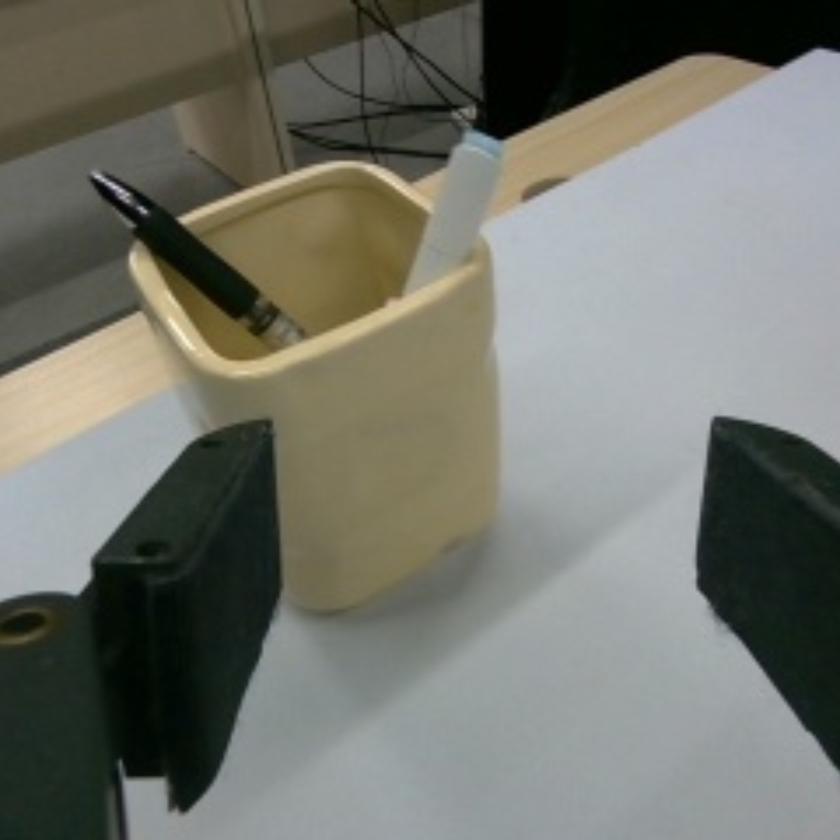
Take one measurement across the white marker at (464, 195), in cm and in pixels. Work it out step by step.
Physical size ~ 3.5 cm
Endpoints: (436, 277), (485, 135)
Size in the image = sqrt((485 - 436)**2 + (277 - 135)**2) = 150 px
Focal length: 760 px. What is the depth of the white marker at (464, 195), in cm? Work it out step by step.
Depth = focal length * physical size / size in the image = 760 * 3.5 / 150 = 17.7 cm
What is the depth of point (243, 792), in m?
0.215
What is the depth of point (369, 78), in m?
1.946
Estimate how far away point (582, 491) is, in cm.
28.5
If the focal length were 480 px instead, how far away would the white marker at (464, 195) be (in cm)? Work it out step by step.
Depth = focal length * physical size / size in the image = 480 * 3.5 / 150 = 11.2 cm
